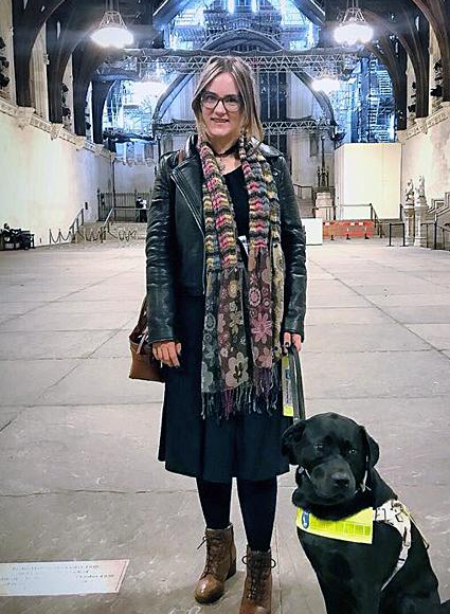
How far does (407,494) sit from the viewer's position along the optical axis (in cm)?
339

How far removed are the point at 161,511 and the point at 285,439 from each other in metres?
1.42

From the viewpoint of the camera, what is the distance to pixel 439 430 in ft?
14.4

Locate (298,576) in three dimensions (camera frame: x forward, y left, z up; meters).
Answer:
(2.74, -0.28, -1.03)

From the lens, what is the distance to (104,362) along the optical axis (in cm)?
669

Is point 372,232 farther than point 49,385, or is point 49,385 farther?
point 372,232

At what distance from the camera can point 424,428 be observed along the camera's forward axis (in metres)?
4.44

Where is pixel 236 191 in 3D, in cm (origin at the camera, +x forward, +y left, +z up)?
(248, -4, 39)

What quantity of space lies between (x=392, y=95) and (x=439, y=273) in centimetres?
3129

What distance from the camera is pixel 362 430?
80.7 inches

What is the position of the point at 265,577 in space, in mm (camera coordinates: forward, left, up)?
(2489, -140, -943)

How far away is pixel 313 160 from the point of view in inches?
1920

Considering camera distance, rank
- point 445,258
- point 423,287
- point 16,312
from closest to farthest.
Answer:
point 16,312 → point 423,287 → point 445,258

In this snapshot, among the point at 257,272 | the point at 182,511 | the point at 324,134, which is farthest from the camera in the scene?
the point at 324,134

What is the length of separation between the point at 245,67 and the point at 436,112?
33153 mm

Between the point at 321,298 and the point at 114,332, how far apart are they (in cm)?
410

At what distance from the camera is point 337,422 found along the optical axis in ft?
6.62

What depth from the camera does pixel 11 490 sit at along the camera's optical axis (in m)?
3.60

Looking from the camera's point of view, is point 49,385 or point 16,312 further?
point 16,312

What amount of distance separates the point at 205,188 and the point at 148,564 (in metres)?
1.48

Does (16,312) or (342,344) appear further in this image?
(16,312)

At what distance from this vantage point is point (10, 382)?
593 cm

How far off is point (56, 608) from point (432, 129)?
115ft
